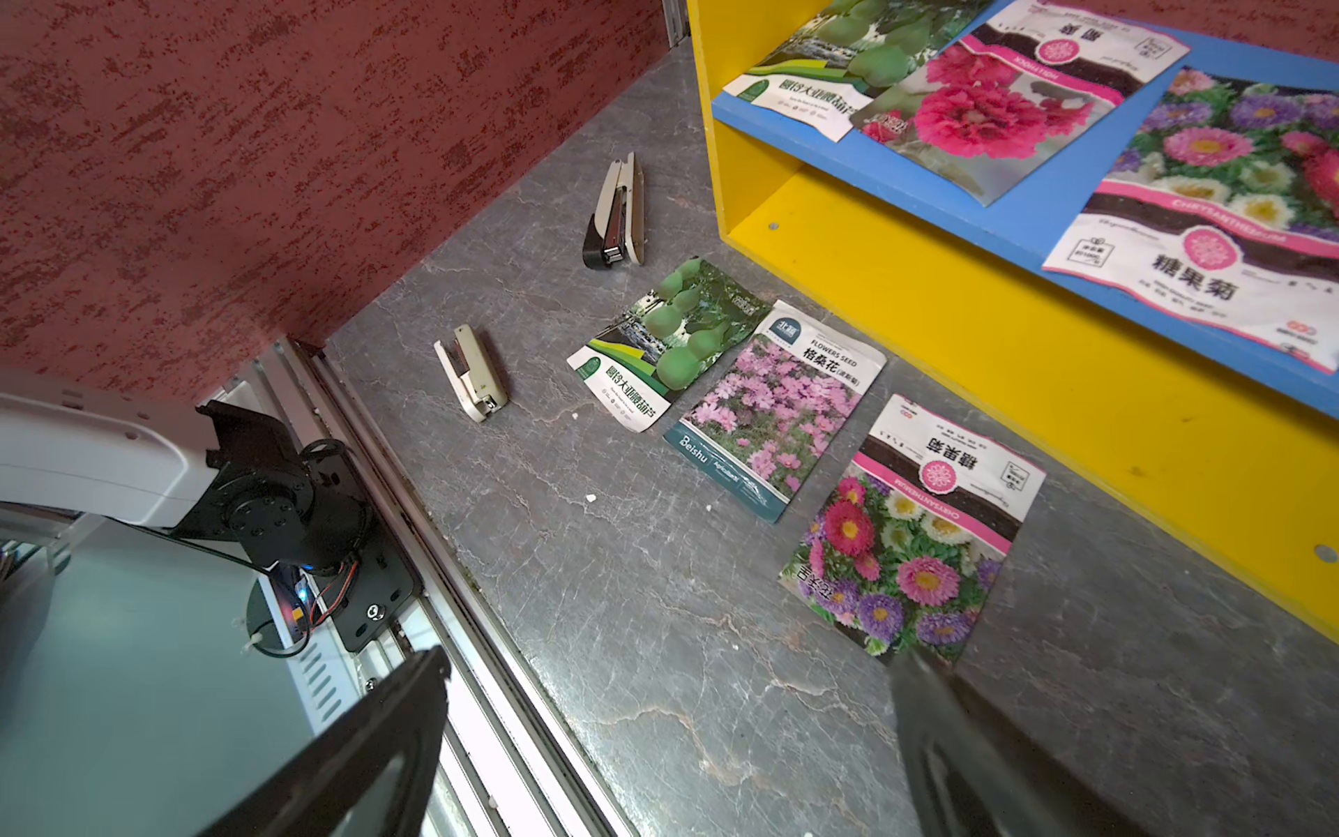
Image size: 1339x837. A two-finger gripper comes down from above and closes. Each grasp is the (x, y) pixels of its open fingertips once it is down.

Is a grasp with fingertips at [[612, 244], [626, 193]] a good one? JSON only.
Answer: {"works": false, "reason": "too_narrow"}

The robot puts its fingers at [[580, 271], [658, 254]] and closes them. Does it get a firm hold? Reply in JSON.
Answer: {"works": false, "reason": "off_balance"}

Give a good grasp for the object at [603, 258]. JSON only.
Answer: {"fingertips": [[582, 230], [656, 214]]}

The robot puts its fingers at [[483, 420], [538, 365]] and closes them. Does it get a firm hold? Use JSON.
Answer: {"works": false, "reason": "finger_hits_object"}

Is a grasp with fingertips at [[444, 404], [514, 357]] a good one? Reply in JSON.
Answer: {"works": true}

